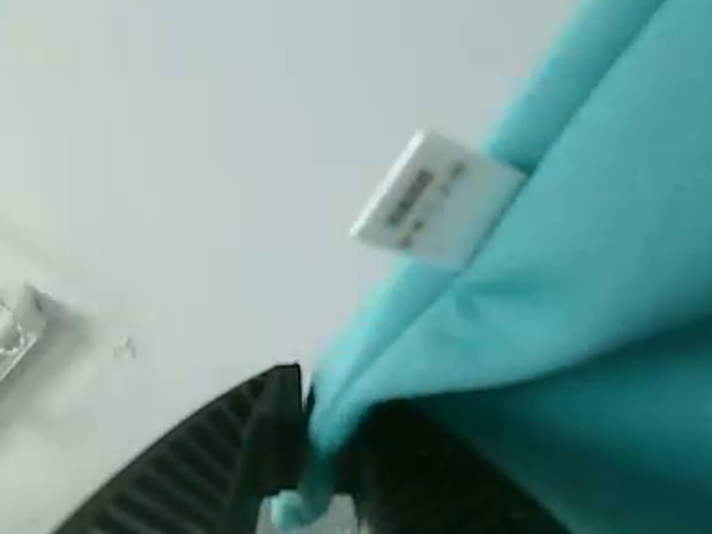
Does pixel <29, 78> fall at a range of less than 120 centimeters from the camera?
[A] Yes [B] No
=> A
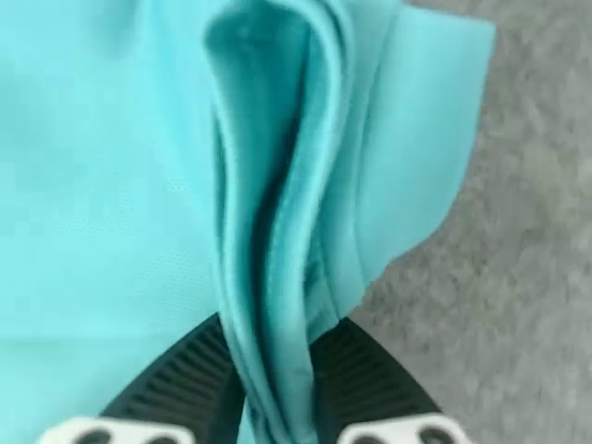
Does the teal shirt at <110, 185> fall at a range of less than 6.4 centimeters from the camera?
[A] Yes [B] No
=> B
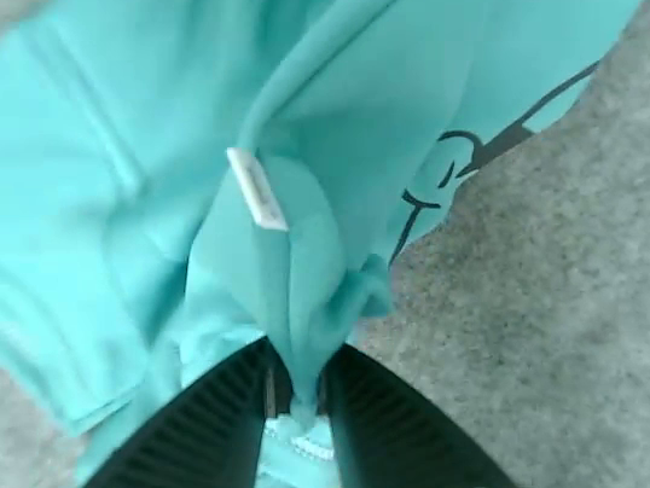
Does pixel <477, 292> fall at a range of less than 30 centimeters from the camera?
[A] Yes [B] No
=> A
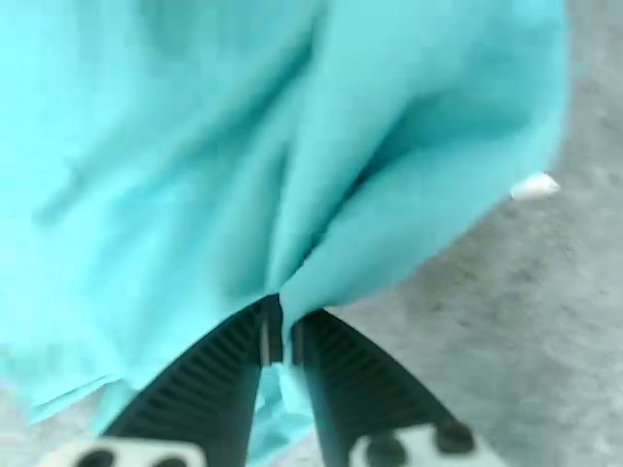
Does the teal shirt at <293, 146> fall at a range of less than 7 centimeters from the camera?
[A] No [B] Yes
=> A
